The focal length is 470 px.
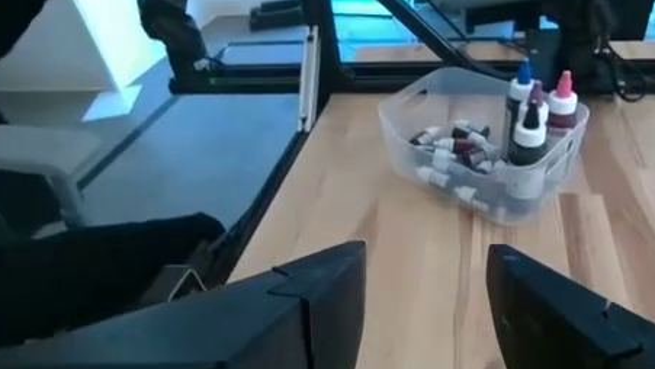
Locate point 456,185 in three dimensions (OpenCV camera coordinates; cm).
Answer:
(13.6, 0.1, 47.9)

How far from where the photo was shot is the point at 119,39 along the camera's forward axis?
3.033m

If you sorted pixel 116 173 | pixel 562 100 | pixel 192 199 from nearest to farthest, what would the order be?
pixel 562 100
pixel 192 199
pixel 116 173

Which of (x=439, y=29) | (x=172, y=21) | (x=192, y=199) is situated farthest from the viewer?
(x=192, y=199)

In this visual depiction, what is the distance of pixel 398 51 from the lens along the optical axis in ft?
2.718

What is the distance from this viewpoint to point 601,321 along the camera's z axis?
6.3 centimetres

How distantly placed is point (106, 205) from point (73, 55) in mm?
1318

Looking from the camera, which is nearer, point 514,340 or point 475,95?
point 514,340

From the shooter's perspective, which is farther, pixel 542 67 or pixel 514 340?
pixel 542 67

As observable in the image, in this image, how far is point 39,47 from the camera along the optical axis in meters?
3.012

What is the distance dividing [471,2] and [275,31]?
2767 mm

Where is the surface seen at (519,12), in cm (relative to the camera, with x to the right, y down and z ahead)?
(34.3, -30.8, 80.2)

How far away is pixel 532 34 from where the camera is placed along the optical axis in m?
0.744

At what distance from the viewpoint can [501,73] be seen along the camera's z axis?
69.2 centimetres

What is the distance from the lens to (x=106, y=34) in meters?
2.946

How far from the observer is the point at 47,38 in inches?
116.47

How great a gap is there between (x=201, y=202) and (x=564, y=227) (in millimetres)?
1778

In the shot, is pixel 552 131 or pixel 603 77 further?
pixel 603 77

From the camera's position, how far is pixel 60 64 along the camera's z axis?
10.033 ft

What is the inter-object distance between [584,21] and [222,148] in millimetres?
1987

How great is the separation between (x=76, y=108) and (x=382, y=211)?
2.974 m

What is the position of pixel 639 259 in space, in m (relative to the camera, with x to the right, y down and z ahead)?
(0.282, 0.068, 0.393)

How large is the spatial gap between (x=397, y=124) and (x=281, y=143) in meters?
0.162
